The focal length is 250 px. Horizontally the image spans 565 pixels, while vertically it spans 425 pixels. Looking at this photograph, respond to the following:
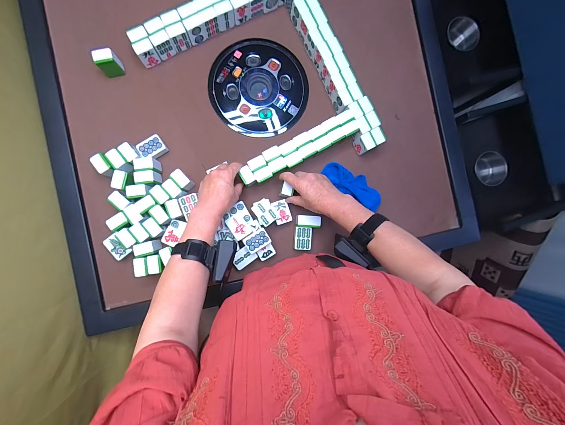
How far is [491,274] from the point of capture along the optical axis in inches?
45.80

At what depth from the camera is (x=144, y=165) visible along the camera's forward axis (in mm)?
507

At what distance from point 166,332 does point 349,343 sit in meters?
0.239

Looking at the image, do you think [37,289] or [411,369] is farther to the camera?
[37,289]

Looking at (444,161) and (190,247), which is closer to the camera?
(190,247)

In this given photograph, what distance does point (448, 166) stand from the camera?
2.054 ft

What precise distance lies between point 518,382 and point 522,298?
4.540 ft

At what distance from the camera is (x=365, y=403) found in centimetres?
18.5

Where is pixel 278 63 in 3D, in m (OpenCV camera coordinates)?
(-0.010, -0.353, 0.584)

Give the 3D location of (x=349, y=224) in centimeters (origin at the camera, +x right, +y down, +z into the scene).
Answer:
(12.0, 2.2, 44.0)

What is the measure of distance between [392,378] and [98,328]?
2.001ft

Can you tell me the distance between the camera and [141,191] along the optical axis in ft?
1.648

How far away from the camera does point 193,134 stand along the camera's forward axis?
563 mm

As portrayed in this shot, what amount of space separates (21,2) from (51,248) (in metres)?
0.525

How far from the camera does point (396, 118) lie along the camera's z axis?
2.023 ft

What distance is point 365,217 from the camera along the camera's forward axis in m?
0.431

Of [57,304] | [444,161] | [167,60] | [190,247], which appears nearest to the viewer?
[190,247]

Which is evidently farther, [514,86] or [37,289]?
[514,86]

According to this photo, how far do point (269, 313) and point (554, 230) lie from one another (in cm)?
132.8

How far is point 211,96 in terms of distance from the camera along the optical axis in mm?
568

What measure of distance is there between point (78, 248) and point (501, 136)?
1.468 metres

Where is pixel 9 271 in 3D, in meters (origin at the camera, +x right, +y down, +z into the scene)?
(-0.442, 0.095, 0.398)

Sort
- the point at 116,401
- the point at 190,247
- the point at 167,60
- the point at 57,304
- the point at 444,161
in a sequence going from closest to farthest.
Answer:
the point at 116,401 → the point at 190,247 → the point at 57,304 → the point at 167,60 → the point at 444,161
